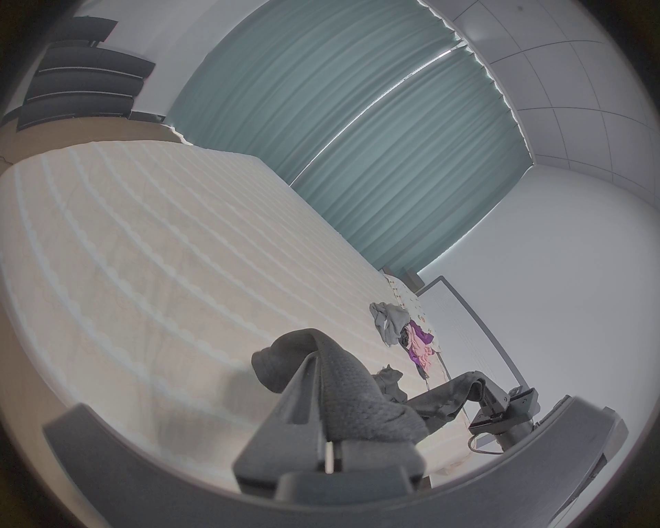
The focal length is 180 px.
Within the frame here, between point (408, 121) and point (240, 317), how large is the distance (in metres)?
1.911

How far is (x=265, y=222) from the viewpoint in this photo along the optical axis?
588 millimetres

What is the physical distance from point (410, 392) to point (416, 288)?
142.6 cm

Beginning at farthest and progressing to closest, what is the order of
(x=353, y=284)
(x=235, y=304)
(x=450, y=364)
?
(x=450, y=364) → (x=353, y=284) → (x=235, y=304)

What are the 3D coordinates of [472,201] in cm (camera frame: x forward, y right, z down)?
(158.5, 159.0, -69.8)

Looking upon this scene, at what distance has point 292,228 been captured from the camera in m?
0.745

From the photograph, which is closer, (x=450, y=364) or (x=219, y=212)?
(x=219, y=212)

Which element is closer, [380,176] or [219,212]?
[219,212]

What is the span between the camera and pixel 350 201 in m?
1.644

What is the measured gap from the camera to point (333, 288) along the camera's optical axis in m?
0.648

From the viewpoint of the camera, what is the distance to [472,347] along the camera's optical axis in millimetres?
1015

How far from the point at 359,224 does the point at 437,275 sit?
1.014 m

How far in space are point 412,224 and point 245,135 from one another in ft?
6.116

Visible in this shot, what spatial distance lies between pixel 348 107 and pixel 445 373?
226.3cm

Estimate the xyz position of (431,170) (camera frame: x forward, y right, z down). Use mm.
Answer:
(1468, 991, -910)

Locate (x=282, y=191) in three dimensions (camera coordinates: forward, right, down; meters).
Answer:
(1.035, -0.294, -0.448)

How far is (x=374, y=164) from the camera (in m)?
1.474

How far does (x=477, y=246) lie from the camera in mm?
1522

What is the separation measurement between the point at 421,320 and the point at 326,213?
4.126ft

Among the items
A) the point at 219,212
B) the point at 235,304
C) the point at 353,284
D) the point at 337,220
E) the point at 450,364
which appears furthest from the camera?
the point at 337,220

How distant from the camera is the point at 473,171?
1.428 meters

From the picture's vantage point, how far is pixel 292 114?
1263 mm

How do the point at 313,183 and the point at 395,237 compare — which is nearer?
the point at 313,183
